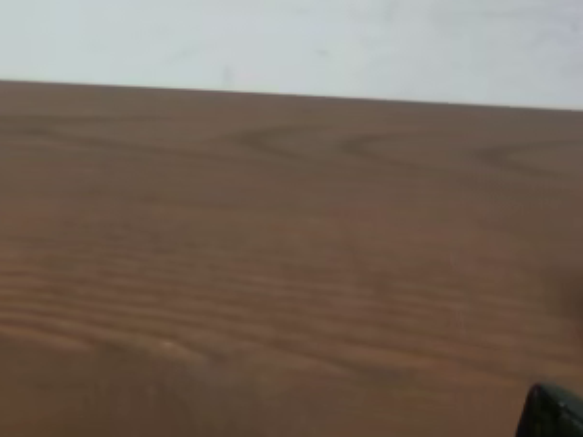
Question: More than 60 inches between the camera and pixel x=297, y=89? (yes/no)
Answer: No.

Question: Where along the depth axis is pixel x=87, y=403, counting from the camera? I need it in inches. Digits only.
Answer: 11.6

Question: the camera and pixel x=0, y=430 less than 5 inches apart? (yes/no)
Answer: No.

